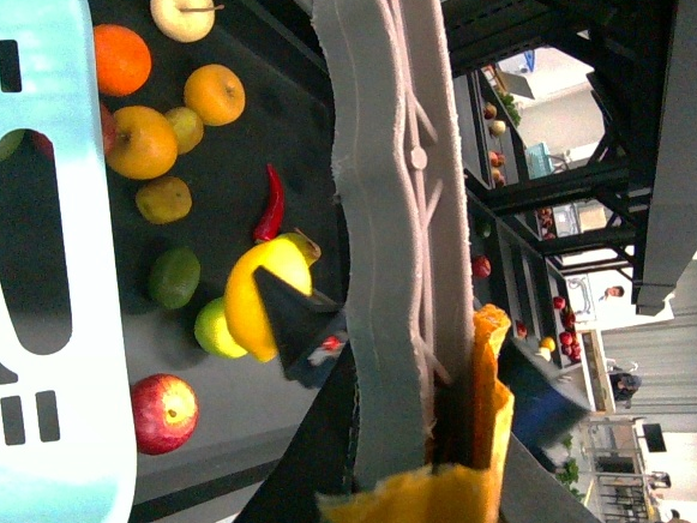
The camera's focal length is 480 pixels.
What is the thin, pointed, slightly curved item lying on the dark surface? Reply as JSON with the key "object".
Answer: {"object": "chili pepper"}
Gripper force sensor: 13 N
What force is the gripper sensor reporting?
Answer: 13 N
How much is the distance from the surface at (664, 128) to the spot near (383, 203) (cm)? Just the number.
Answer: 49.1
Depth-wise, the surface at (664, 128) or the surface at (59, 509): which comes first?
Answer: surface at (59, 509)
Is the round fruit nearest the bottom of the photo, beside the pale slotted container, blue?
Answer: No, it's red.
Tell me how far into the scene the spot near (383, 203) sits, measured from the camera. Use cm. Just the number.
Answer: 6.8
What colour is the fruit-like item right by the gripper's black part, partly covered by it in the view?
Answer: Yellow
